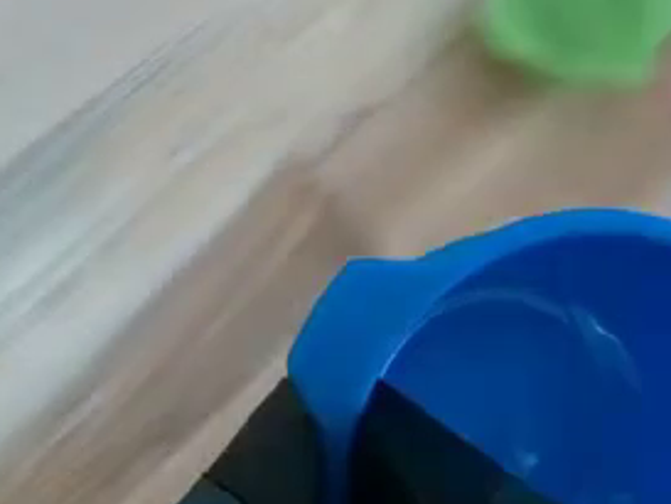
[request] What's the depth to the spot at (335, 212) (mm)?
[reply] About 227 mm
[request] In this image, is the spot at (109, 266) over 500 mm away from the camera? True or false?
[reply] False
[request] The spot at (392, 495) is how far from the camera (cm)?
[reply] About 7.8 cm
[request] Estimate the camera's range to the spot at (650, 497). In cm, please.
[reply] About 12.7 cm
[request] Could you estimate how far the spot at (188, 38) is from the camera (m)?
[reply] About 0.227 m
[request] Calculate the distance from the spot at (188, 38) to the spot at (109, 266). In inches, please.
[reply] About 2.8 in
